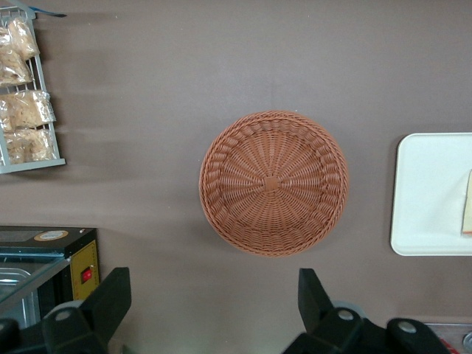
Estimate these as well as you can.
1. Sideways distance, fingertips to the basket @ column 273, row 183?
8.9 cm right
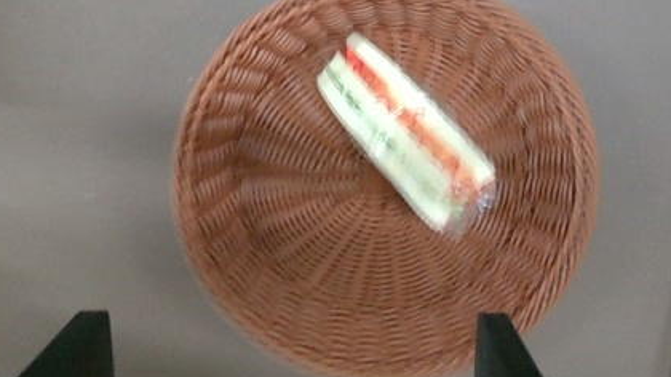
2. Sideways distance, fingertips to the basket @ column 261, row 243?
5.1 cm left
